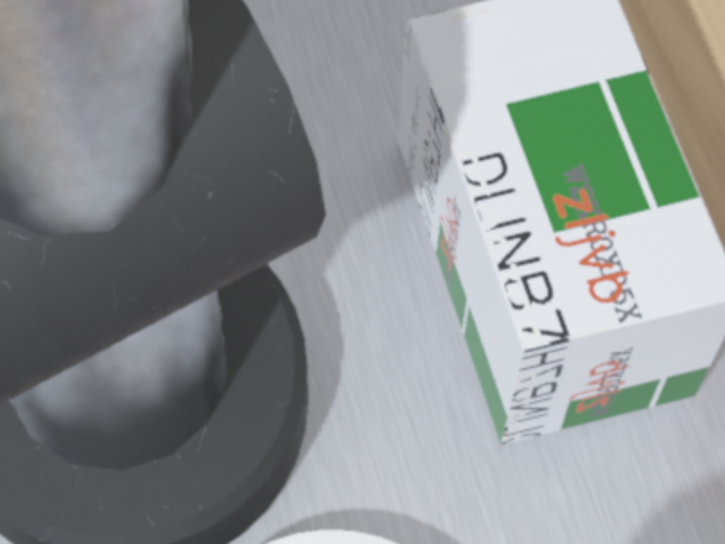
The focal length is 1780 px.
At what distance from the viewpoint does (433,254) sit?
0.620 m

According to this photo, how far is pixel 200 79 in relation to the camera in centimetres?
41.0

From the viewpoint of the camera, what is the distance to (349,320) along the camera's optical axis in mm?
608

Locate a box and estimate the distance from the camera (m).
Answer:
(560, 209), 0.540 m

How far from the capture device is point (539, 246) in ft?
1.753

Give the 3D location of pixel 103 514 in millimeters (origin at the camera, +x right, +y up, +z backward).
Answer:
(-79, -74, -539)

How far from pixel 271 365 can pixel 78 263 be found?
162 millimetres

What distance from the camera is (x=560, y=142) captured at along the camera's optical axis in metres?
0.550

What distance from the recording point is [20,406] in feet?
1.722

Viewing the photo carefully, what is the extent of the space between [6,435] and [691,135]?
266 mm

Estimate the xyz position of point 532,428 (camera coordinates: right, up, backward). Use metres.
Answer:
(0.055, -0.050, -0.582)

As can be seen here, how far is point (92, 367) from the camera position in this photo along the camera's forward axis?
18.64 inches

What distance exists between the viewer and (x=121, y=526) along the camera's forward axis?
53.8 cm
